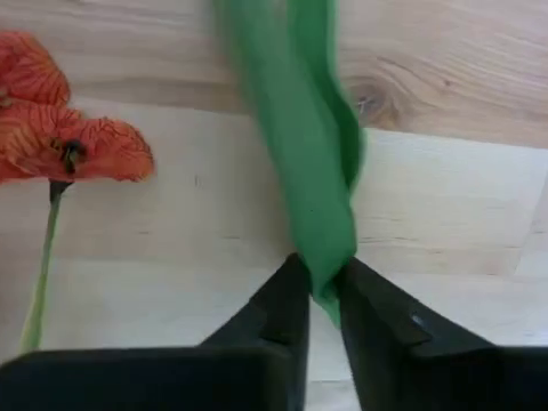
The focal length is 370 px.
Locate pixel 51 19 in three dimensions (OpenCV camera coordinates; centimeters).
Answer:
(-5.1, -4.2, 8.6)

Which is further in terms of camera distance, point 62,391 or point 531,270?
point 531,270

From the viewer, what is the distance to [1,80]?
0.274ft

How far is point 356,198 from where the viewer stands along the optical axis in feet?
0.368

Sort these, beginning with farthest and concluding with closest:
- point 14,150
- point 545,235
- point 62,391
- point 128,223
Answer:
point 545,235 → point 128,223 → point 14,150 → point 62,391

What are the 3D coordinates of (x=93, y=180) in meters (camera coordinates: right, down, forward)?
(-0.048, -0.007, 0.100)

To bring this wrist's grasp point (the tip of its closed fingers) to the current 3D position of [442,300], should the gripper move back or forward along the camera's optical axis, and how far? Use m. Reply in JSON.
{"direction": "forward", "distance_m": 0.021}

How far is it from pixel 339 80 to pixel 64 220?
84 millimetres

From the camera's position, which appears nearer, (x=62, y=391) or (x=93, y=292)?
(x=62, y=391)

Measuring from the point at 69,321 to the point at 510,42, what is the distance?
0.502ft

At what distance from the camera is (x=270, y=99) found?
9.3 cm

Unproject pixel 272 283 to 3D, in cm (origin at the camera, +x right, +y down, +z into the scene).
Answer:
(0.0, 1.8, 8.4)

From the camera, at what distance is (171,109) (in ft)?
0.316

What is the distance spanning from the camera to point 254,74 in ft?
0.299

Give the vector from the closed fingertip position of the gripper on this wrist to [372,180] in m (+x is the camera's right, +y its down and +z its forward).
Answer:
(0.015, -0.028, 0.002)

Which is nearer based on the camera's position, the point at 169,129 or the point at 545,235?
the point at 169,129

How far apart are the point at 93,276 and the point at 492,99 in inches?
5.07

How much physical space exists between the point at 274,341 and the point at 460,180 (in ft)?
0.282

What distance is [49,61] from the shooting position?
0.088 metres

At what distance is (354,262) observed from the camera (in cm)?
10.0

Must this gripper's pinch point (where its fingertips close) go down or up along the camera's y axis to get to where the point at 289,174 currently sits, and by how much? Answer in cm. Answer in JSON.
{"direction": "up", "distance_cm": 2.9}

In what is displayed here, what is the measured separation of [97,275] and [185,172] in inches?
1.61

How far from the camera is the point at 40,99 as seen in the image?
3.42 inches

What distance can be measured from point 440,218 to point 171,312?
9.1 centimetres

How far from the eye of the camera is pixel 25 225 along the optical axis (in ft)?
0.334

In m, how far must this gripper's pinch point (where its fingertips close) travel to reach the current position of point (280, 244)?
0.016

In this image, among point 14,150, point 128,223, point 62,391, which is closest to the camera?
point 62,391
